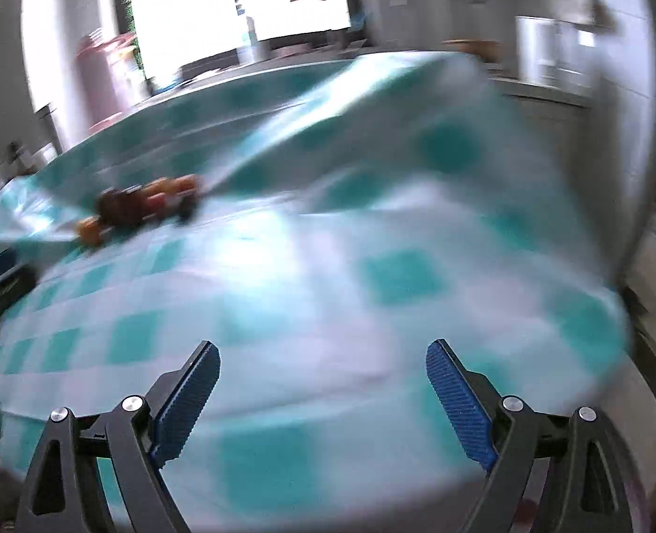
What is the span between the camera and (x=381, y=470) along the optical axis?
121mm

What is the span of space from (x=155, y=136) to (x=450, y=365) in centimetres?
56.5

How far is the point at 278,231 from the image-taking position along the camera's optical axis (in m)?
0.31

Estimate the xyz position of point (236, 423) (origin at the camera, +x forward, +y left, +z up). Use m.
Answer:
(0.151, 0.056, -0.096)

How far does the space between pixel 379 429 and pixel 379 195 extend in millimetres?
225

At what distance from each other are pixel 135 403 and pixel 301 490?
0.10 m

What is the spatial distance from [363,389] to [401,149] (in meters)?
0.24

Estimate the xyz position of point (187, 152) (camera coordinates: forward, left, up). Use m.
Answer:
(0.432, 0.244, 0.199)

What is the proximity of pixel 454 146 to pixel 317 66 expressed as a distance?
36.3cm

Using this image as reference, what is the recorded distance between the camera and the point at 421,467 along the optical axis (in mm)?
119

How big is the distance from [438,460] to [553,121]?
3.453 ft

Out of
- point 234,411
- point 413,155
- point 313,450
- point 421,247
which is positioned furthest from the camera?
point 413,155

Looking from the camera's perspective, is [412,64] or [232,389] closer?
[232,389]

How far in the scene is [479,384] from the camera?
77mm

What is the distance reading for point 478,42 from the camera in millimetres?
659

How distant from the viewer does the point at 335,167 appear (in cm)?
31.8

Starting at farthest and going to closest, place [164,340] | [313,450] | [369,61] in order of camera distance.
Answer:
[369,61] → [164,340] → [313,450]

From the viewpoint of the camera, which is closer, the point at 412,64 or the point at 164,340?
the point at 164,340

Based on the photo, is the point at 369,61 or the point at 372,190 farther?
the point at 369,61

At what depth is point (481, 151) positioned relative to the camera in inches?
9.64

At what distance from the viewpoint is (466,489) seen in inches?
4.05

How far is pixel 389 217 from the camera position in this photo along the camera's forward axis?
27.7cm

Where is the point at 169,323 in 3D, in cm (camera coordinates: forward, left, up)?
(22.3, 13.9, -5.0)
